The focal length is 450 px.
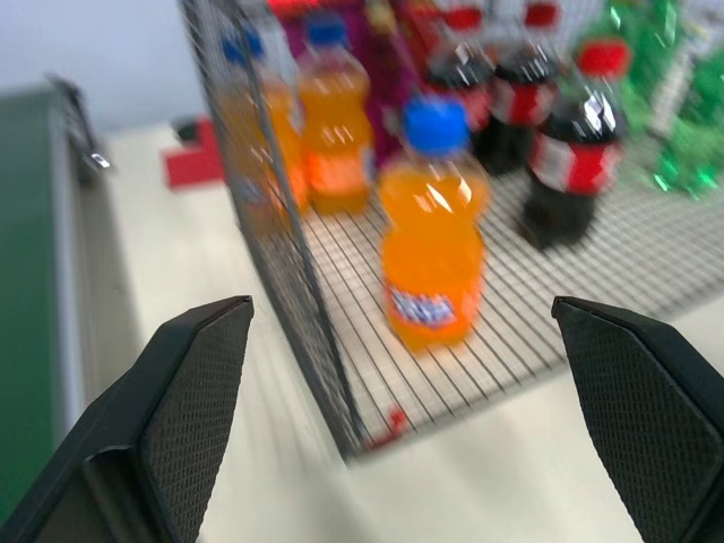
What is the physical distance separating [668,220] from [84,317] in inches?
18.82

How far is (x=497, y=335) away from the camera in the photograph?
32.1 centimetres

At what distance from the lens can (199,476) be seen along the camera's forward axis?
0.235 ft

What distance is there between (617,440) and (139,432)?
78mm

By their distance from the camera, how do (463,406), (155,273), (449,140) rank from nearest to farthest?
1. (449,140)
2. (463,406)
3. (155,273)

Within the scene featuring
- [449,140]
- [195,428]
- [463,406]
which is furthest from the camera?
[463,406]

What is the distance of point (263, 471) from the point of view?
0.254 metres

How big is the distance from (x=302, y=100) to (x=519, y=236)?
0.221m

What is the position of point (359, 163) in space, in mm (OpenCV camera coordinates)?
(-3, -94, 388)

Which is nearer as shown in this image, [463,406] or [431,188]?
[431,188]

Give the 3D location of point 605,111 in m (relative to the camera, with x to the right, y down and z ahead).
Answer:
(0.170, -0.112, 0.309)

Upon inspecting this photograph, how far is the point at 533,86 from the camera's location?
0.396 metres

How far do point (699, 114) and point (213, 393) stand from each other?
47.9 centimetres

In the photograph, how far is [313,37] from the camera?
0.338m

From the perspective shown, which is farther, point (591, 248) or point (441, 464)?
point (591, 248)

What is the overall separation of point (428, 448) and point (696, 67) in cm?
41.1

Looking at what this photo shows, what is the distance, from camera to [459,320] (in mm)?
289

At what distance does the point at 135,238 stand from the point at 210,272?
0.328ft

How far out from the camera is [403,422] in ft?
0.896

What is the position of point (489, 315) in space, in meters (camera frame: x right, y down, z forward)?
(0.095, 0.032, 0.336)

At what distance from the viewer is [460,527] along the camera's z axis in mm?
229

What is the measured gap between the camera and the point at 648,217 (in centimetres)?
41.7

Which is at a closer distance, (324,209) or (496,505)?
(496,505)
